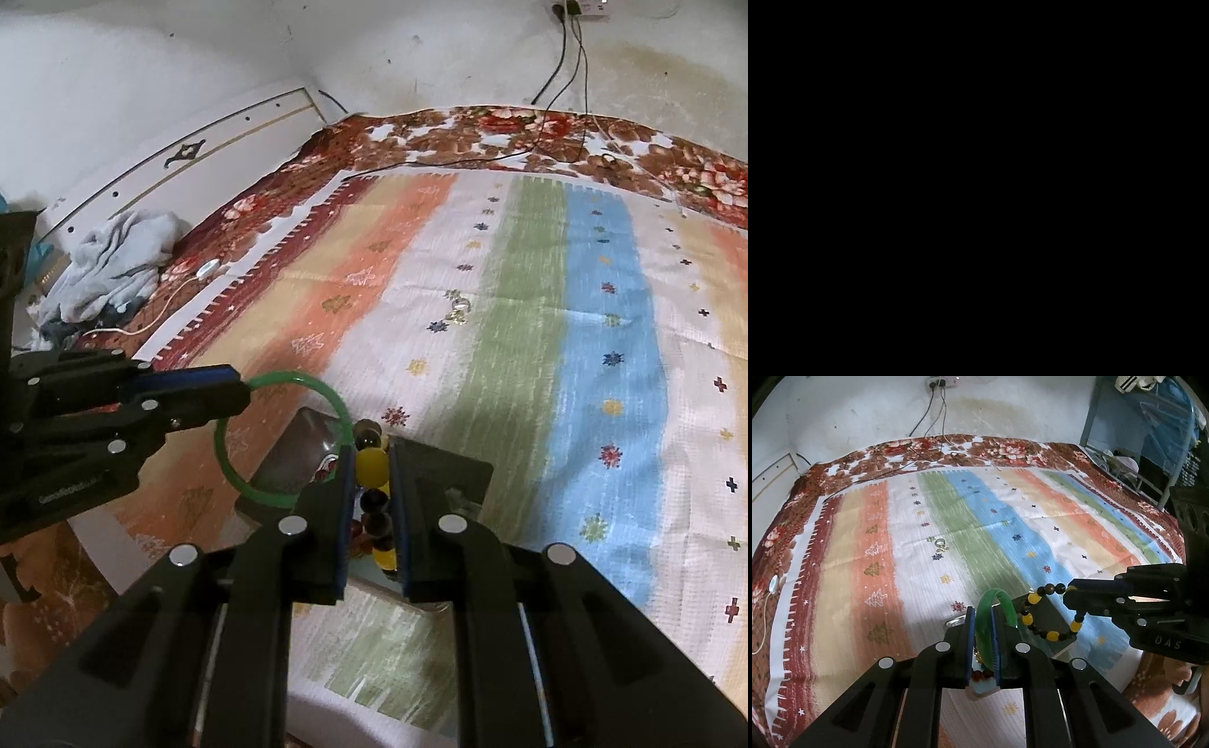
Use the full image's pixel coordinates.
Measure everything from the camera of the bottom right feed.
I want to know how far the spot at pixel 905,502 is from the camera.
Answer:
49.5cm
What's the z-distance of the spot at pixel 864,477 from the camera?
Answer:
61.7cm
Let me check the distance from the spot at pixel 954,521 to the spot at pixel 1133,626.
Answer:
42.9cm
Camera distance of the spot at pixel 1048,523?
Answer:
49.5cm
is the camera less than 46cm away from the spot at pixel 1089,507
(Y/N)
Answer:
N
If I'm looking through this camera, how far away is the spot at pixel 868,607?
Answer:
25.9cm
